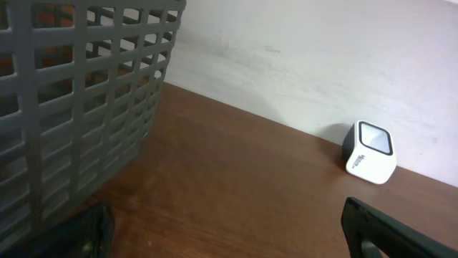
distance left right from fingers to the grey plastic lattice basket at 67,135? Left by 12.8 cm
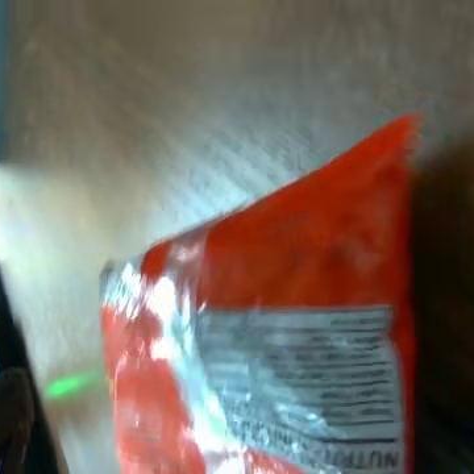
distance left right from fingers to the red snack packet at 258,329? Right by 1.1 cm
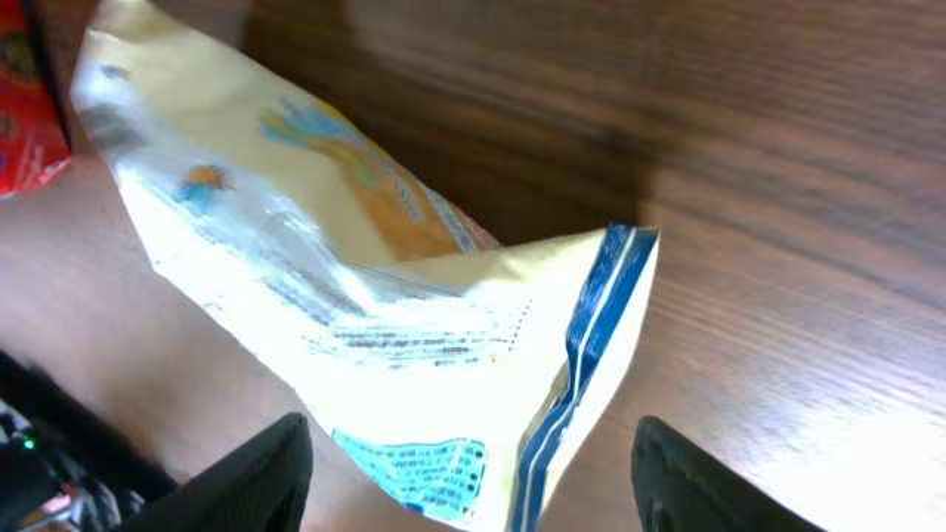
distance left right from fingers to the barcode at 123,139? Left by 10.4 cm
